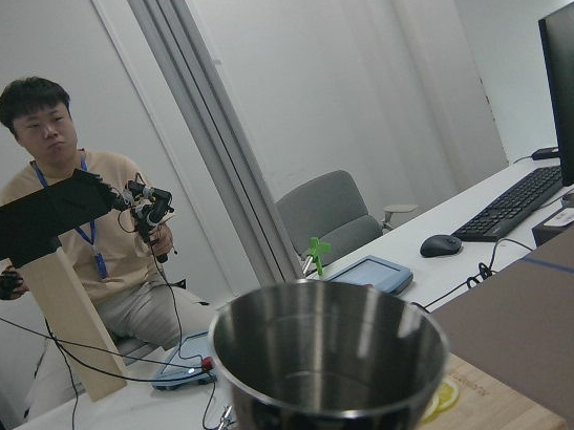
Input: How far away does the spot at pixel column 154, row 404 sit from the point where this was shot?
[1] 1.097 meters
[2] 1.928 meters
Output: [1] 1.097 meters
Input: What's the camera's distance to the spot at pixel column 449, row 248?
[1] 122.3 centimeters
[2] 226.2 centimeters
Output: [1] 122.3 centimeters
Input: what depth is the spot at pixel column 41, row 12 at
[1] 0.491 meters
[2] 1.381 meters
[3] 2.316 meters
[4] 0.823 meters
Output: [3] 2.316 meters
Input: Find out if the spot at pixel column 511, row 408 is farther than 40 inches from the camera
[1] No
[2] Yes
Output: [1] No
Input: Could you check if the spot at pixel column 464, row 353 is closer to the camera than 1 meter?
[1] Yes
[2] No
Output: [1] Yes
